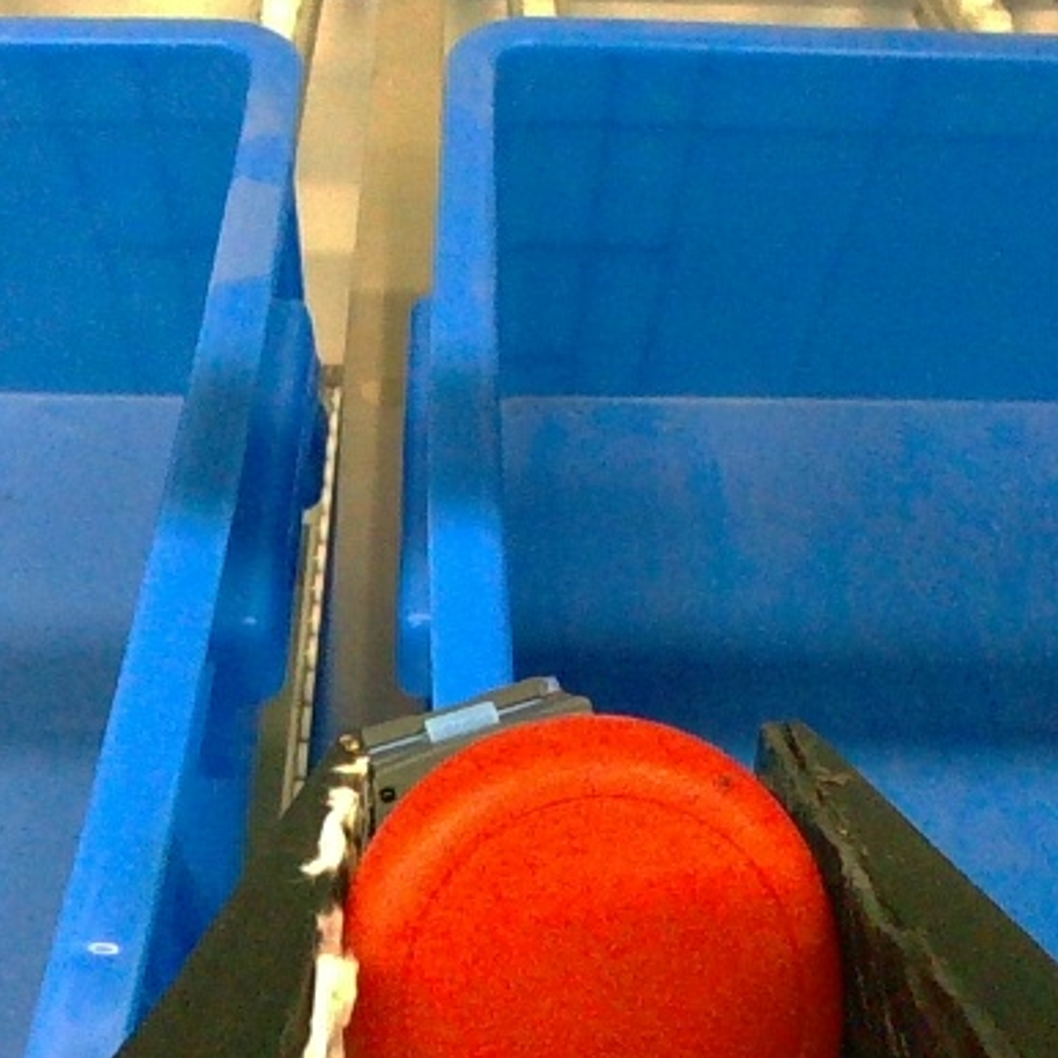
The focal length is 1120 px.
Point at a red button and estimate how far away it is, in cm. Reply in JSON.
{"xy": [590, 946], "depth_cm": 7.7}
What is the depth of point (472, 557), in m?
0.22
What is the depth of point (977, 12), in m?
0.73
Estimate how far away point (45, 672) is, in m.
0.38
